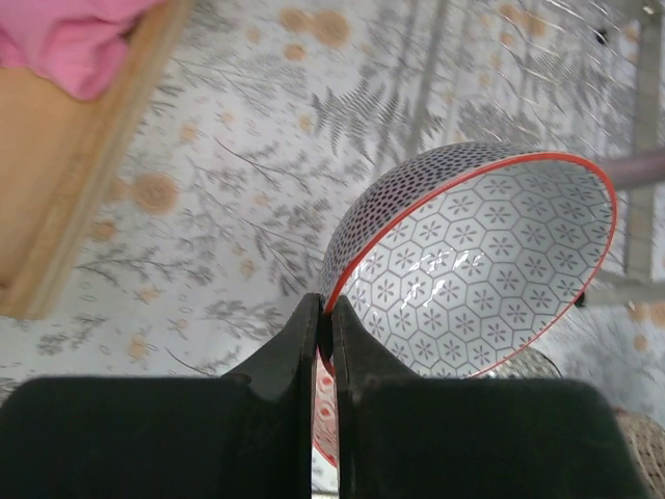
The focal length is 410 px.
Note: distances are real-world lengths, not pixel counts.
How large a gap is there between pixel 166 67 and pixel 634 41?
64.2 centimetres

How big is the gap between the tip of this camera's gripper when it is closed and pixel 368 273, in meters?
0.030

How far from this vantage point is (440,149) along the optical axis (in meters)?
0.134

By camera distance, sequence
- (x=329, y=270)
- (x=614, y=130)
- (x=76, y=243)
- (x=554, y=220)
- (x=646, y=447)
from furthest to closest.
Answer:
(x=614, y=130), (x=646, y=447), (x=76, y=243), (x=554, y=220), (x=329, y=270)

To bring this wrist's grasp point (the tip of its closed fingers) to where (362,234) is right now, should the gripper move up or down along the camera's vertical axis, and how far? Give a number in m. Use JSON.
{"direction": "up", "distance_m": 0.025}

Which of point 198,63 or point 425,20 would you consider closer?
point 198,63

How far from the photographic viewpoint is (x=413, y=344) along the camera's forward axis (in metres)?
0.186

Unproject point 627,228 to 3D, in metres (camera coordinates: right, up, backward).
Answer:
(0.375, 0.035, -0.511)

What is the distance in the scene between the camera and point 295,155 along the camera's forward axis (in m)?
0.410

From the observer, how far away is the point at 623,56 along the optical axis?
1.865 feet

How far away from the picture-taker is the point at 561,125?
0.515 meters

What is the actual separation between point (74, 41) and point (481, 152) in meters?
0.366

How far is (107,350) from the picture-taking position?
0.336 m

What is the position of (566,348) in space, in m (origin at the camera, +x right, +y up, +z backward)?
(0.268, -0.108, -0.462)

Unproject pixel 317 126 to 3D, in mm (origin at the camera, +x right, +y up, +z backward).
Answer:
(-18, 135, -422)

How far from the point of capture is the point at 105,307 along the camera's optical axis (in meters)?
0.341

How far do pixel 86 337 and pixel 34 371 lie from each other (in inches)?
1.74

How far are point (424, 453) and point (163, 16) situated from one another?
412mm

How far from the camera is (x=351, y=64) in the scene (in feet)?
1.460

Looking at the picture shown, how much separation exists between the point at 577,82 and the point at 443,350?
1.717ft

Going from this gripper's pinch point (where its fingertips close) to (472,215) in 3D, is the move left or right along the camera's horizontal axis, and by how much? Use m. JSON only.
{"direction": "right", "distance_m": 0.063}

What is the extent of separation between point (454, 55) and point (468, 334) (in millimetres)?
418

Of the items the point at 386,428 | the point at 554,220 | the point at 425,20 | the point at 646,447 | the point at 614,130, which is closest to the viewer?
the point at 386,428

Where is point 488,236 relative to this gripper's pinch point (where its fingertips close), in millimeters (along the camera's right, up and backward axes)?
(72, 27, -29)

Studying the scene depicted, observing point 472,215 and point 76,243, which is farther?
point 76,243

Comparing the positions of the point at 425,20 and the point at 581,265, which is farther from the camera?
the point at 425,20

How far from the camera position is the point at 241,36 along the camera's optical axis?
0.414 metres
